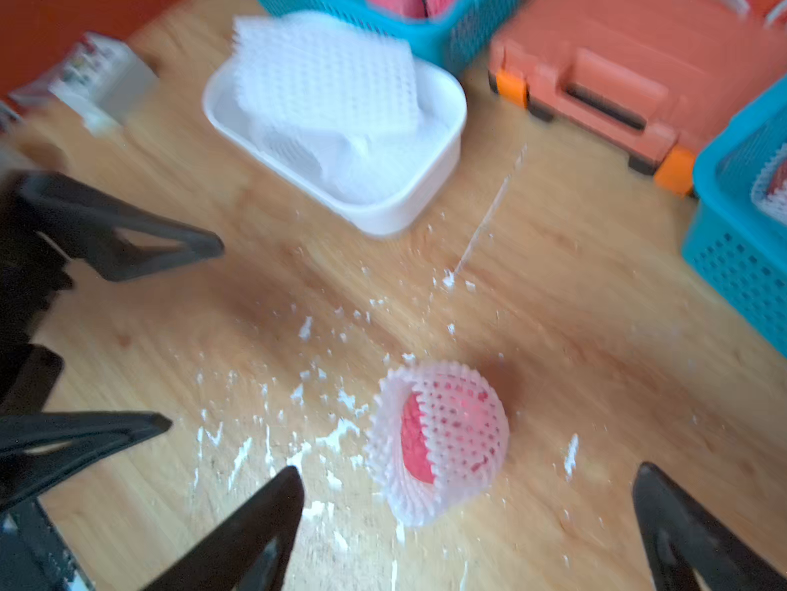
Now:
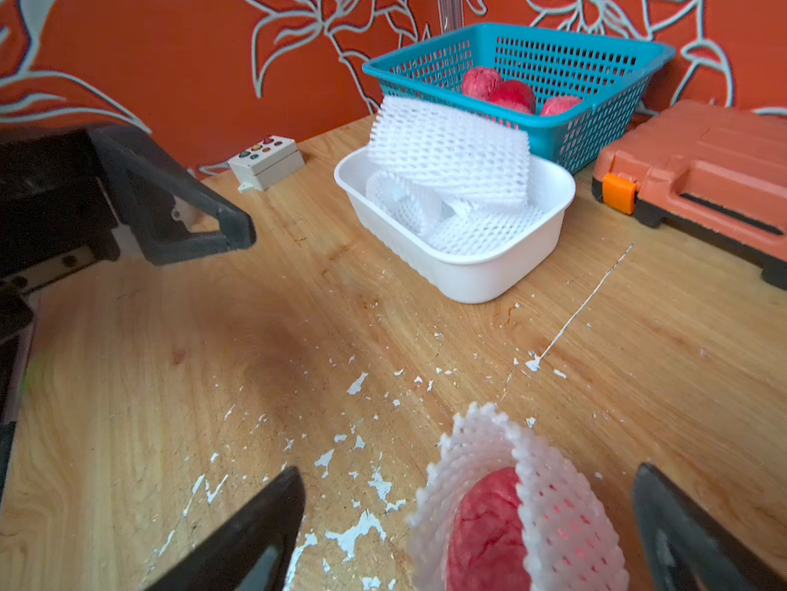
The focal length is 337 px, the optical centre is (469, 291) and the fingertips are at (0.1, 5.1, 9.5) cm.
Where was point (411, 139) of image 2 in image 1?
[284, 79]
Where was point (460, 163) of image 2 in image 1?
[345, 100]
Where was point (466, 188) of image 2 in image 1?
[358, 126]
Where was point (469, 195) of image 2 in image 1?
[363, 131]
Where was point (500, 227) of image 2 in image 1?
[402, 154]
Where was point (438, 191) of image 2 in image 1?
[329, 132]
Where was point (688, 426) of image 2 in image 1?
[561, 307]
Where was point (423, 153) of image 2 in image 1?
[302, 95]
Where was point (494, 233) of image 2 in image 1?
[397, 163]
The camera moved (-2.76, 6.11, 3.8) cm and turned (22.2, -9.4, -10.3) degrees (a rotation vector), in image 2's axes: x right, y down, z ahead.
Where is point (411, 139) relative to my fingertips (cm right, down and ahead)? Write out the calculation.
Same point in image 1: (284, 79)
Lens distortion: small
Without the rotation = (284, 79) rotated by (-22.2, 9.4, 10.3) degrees = (393, 220)
Parallax in y = 220 - 139 = 81 px
Pixels from centre = 220 - 291 = -71 px
Depth = (focal length * move down - pixels from centre * move ahead) / parallax = (337 * 6.11 - (-71) * 3.8) / 81 = (2059.07 - (-269.8)) / 81 = 2328.87 / 81 = 28.8 cm
Right of the camera ≈ -5.0 cm
Down from the camera ≈ -12.1 cm
Offset = (right, down, depth) - fingertips = (-5.0, -12.1, 28.8) - (0.1, 5.1, 9.5) = (-5.1, -17.2, 19.3) cm
Would closing now pinch that exact spot? no
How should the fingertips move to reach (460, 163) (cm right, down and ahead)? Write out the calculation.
Same point in image 1: (345, 100)
Lens distortion: small
Without the rotation = (345, 100) rotated by (-22.2, 9.4, 10.3) degrees = (436, 240)
Parallax in y = 240 - 163 = 77 px
Pixels from centre = 240 - 291 = -51 px
Depth = (focal length * move down - pixels from centre * move ahead) / parallax = (337 * 6.11 - (-51) * 3.8) / 77 = (2059.07 - (-193.8)) / 77 = 2252.87 / 77 = 29.3 cm
Right of the camera ≈ -0.8 cm
Down from the camera ≈ -10.3 cm
Offset = (right, down, depth) - fingertips = (-0.8, -10.3, 29.3) - (0.1, 5.1, 9.5) = (-0.9, -15.4, 19.8) cm
Would closing now pinch that exact spot? no
